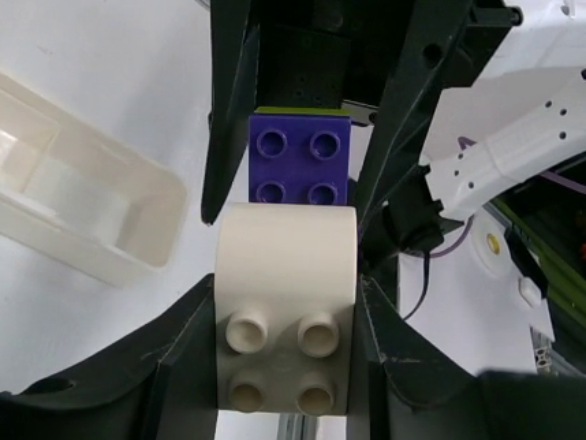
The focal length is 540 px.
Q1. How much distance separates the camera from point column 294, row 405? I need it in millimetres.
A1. about 125mm

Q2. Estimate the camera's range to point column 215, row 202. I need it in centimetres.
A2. about 20.3cm

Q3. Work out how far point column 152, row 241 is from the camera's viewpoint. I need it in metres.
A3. about 0.468m

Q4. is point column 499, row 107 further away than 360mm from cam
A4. yes

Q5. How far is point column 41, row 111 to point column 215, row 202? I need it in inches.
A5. about 11.1in

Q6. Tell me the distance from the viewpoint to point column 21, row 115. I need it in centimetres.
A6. about 42.3cm

